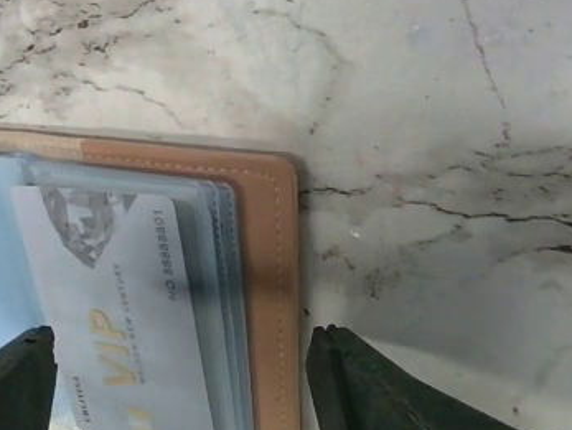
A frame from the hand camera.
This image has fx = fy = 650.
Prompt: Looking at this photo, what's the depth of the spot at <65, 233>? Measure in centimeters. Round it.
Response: 17 centimeters

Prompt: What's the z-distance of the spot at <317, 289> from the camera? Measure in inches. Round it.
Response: 6 inches

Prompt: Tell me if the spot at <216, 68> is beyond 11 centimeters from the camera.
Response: yes

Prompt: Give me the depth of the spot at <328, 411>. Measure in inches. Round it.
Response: 5 inches

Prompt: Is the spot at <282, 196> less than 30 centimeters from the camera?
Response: yes

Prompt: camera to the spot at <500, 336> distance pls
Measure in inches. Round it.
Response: 6 inches

